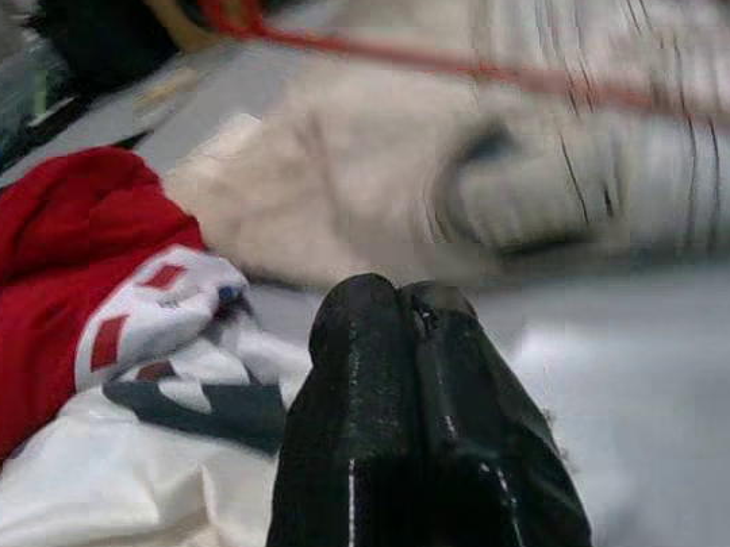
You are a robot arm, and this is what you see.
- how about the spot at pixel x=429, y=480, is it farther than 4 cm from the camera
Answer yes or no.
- Yes
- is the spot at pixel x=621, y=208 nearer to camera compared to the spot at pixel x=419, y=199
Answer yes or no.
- Yes
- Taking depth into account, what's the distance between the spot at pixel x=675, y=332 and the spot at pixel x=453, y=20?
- 26.7 cm
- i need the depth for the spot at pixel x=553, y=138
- 19.6 cm
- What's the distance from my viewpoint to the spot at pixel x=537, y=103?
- 25.4 cm
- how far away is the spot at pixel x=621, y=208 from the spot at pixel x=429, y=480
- 14.8 cm
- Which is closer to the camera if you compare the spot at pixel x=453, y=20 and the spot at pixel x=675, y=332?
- The spot at pixel x=675, y=332
